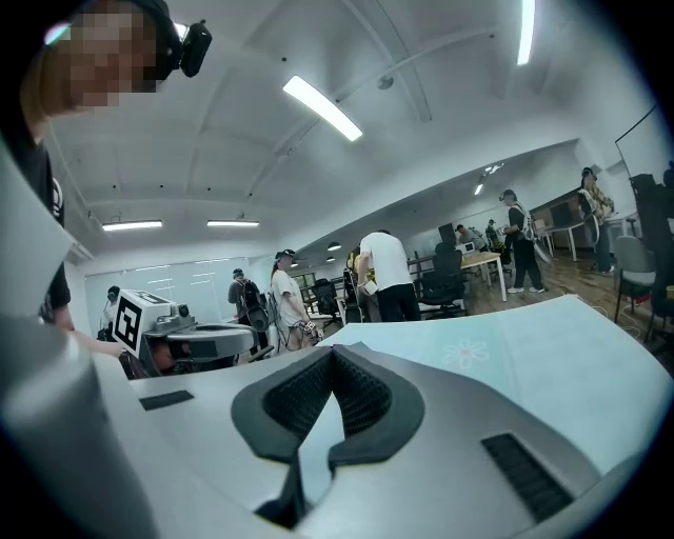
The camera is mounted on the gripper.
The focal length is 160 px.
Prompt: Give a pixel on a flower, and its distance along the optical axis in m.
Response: [469, 353], 0.37 m

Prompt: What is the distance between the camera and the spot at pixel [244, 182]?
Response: 3.19 m

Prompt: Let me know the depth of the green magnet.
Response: not in frame

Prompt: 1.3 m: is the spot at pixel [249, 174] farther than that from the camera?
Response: yep

